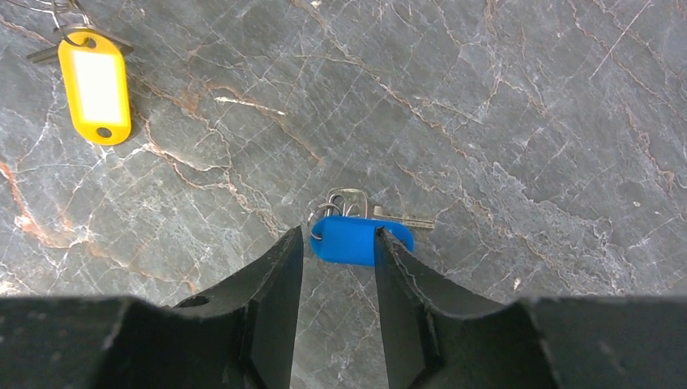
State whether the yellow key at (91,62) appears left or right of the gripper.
left
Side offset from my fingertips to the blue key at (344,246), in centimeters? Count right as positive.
0.3
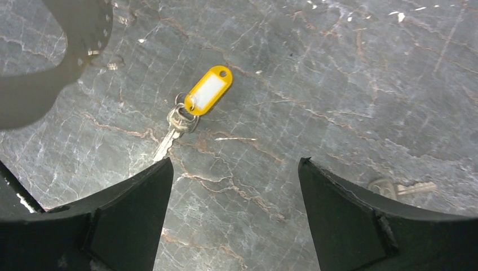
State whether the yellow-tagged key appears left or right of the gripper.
left
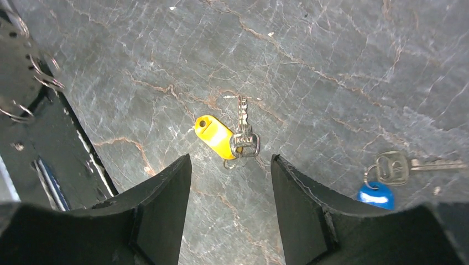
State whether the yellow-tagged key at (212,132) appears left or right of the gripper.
left
